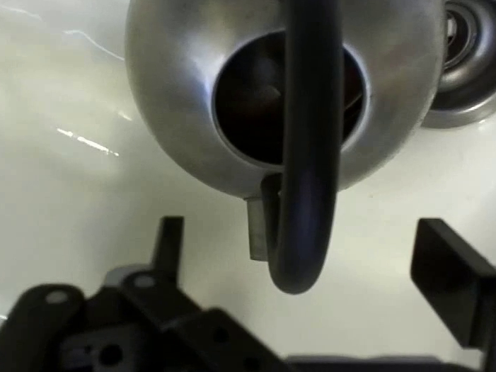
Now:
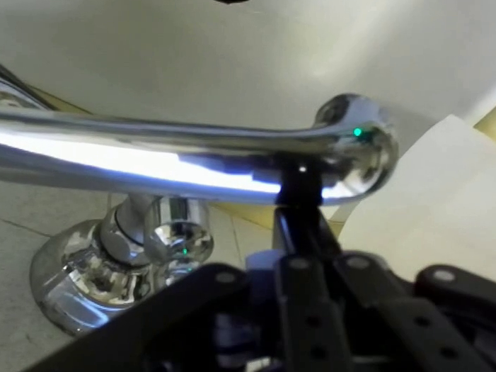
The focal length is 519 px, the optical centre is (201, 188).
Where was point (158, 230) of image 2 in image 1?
out of view
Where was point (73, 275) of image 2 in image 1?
out of view
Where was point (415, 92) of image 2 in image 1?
out of view
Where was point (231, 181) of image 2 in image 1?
out of view
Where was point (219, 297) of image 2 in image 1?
on the gripper
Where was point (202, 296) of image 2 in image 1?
on the gripper
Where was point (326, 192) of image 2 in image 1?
moved
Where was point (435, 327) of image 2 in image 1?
on the gripper
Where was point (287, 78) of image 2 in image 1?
[362, 271]
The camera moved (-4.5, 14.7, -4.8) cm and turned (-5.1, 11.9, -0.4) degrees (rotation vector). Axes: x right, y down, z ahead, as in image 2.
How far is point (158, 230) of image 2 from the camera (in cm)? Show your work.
Match in image 1: out of view, so can't triangulate
Depth ≈ 21.0 cm
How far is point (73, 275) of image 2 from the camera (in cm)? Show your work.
Match in image 1: out of view, so can't triangulate
Depth ≈ 26.4 cm
